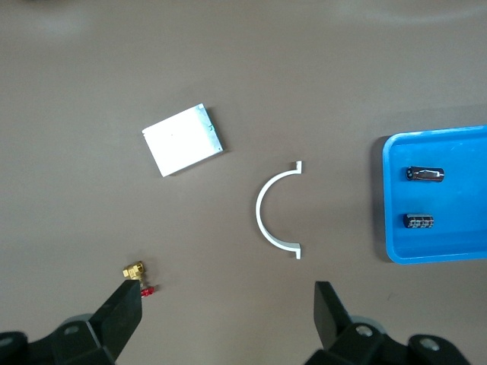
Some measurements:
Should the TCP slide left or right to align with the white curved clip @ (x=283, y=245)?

right

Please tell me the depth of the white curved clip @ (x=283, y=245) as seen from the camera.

60.1 centimeters

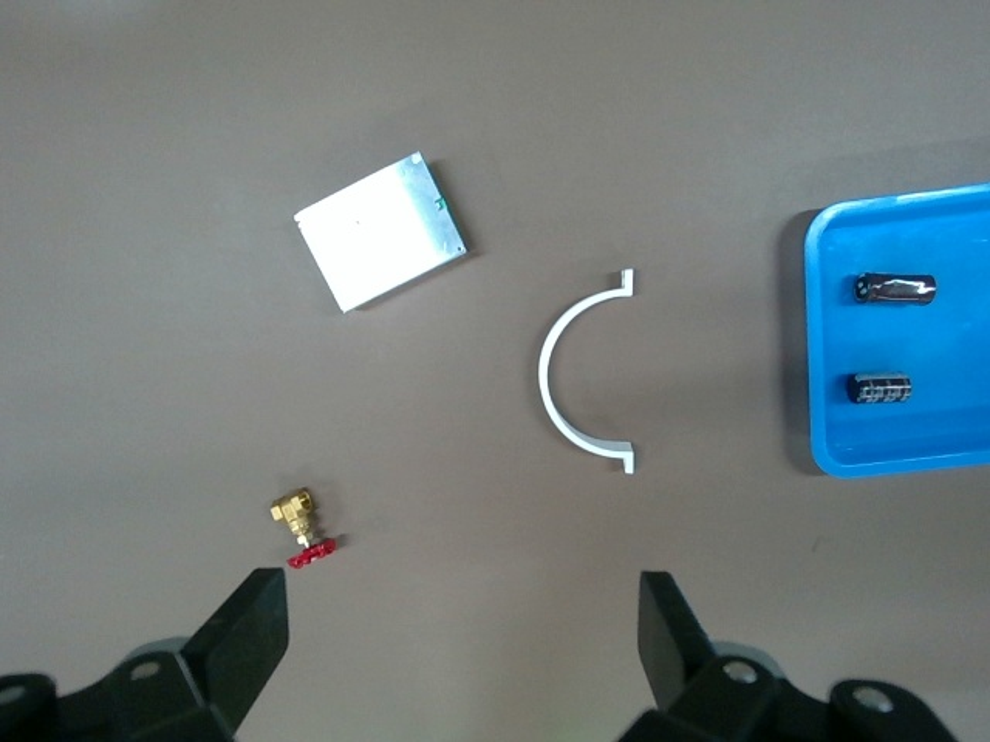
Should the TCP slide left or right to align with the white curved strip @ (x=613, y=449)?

right

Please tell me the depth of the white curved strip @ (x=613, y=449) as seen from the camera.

59.4 centimeters

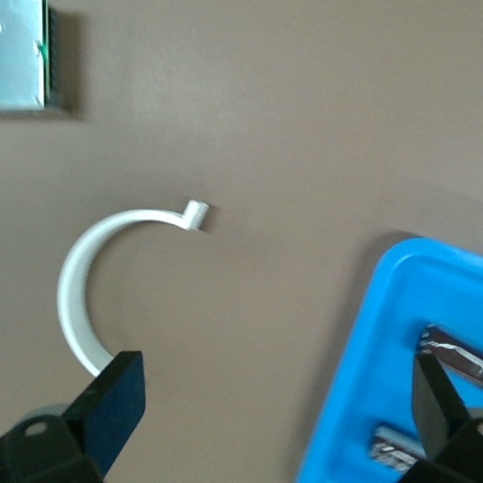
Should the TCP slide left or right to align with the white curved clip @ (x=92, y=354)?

left

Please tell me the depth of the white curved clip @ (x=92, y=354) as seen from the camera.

41.0 centimeters

